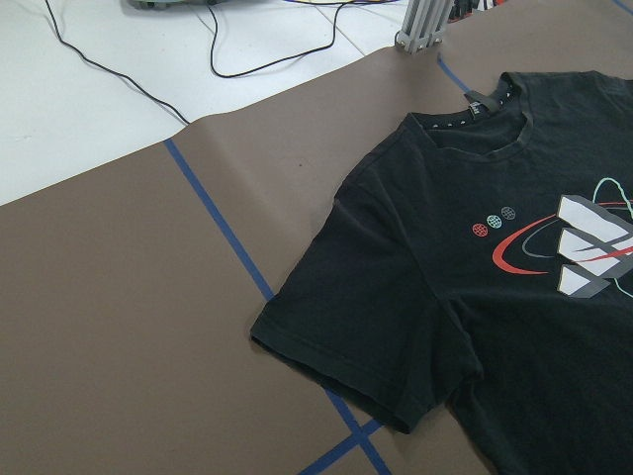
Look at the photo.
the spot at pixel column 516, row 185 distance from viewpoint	572 mm
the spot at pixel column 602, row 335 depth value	480 mm
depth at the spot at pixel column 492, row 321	476 mm
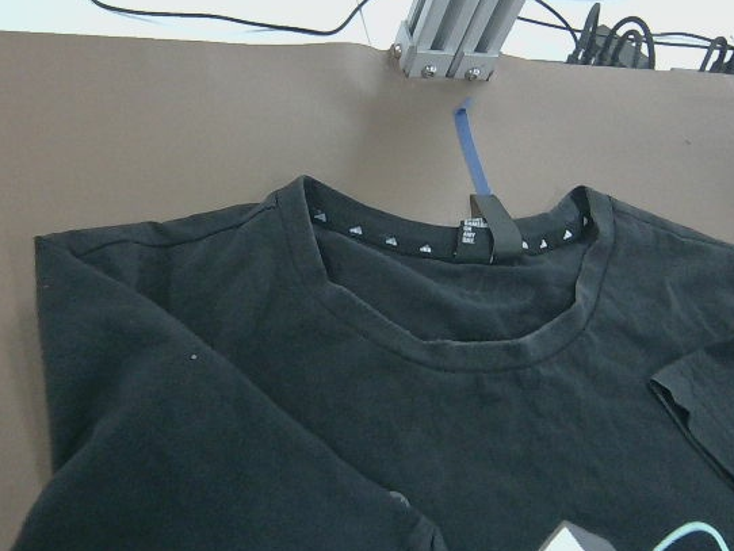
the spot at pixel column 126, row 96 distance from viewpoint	364 mm
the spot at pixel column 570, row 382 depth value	332 mm
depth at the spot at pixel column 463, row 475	292 mm
